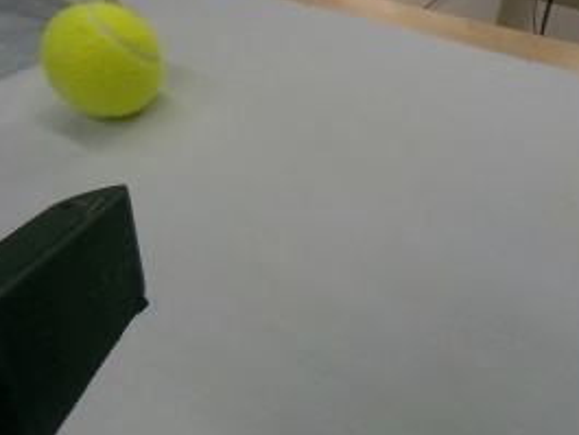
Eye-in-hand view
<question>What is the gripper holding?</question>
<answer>The gripper doesn't appear to be holding anything.</answer>
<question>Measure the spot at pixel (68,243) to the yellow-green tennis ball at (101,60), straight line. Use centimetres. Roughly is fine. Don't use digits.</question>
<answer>Twenty-three centimetres.</answer>
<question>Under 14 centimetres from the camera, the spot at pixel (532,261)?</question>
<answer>No.</answer>
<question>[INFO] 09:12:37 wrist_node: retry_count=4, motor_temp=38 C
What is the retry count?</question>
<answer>The retry count is 4.</answer>
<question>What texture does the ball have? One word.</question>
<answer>Fuzzy</answer>
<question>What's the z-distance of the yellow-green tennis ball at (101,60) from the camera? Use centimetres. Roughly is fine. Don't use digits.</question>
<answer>Twenty-seven centimetres.</answer>
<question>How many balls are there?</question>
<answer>There is one ball.</answer>
